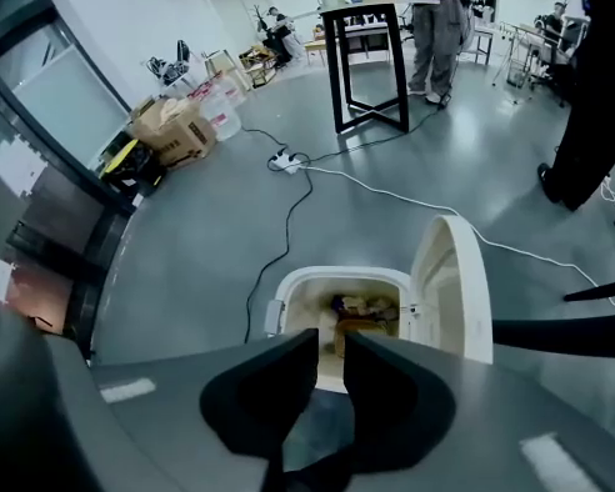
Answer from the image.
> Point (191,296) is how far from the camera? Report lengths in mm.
~982 millimeters
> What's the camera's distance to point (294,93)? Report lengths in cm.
~176.8 centimeters
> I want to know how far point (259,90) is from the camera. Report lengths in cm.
~224.8 centimeters
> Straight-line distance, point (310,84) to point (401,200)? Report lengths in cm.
~199.5 centimeters
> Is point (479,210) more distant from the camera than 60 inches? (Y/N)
N
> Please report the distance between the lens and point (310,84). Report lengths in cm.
~178.1 centimeters
